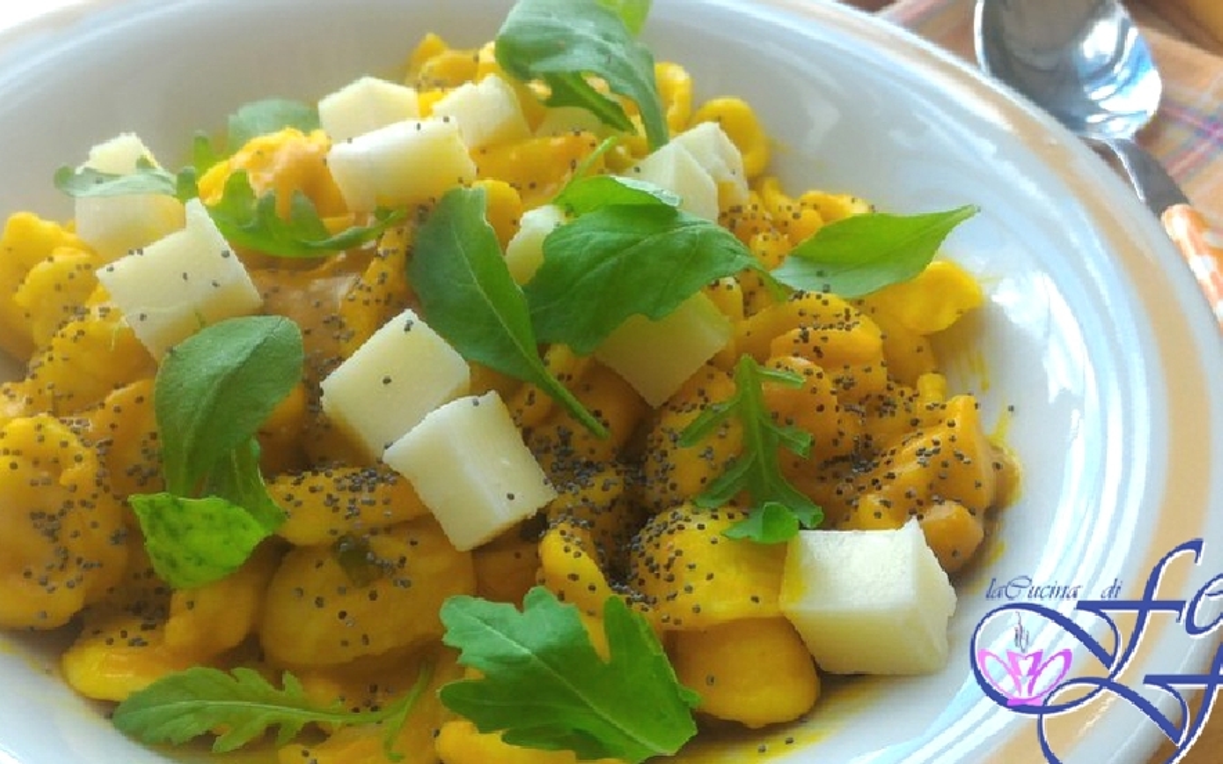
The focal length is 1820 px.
### Ranking the spoon handle at (1146, 175) and the white cheese cube at (869, 599) by distance from the camera, which comes out farther?
the spoon handle

### How far is the arugula leaf at (245, 707) from the point at (1190, 334)?
approximately 12.4 cm

### I want to know how far the point at (1042, 350) is from the spoon handle at (1146, 175).
approximately 7.0 cm

### The white cheese cube at (869, 599) and the point at (422, 234): distance?
approximately 7.6 cm

### Determine whether the arugula leaf at (245, 707) is positioned at a distance of less than 38 cm from the camera.
yes

### How far away does the point at (1190, 334) sit from the point where this was shot?
approximately 22.9 cm

